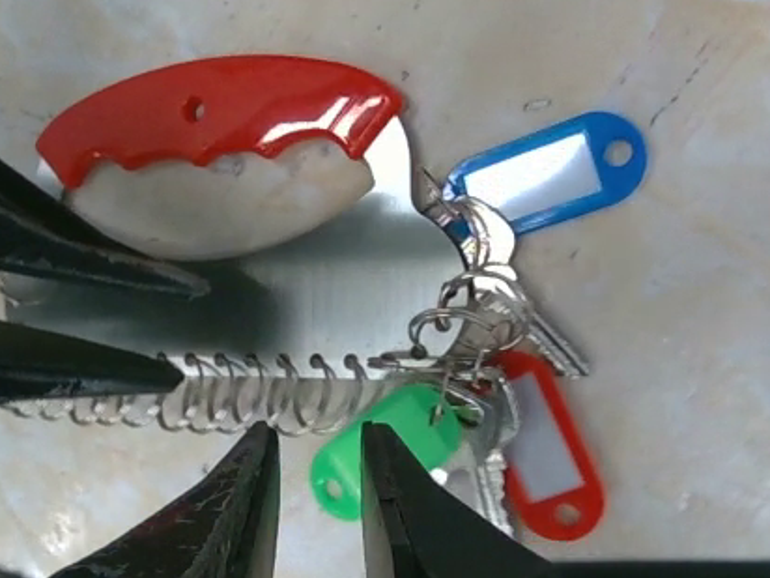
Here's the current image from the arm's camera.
How far must the arm move sideways so the gripper is aligned with the blue tag near [576, 167]? [centimetres]
right by 5.9 cm

How far must the arm move sideways so the gripper is aligned with the green tag near [430, 434]? [centimetres]
right by 2.6 cm

How far must the arm move sideways so the gripper is aligned with the red tag near [552, 479]? [centimetres]
right by 5.6 cm

How far does the TCP still need to travel forward to reach the level of the blue tag near [576, 167]? [centimetres]
6.0 cm

How far in front of the tool tip does the red tag near [552, 479] sit along the approach axis, ignoring sideways offset? [centimetres]
0.8 cm

Determine the axial distance between the fingertips and the green tag near [430, 434]. [centimetres]
1.8 cm

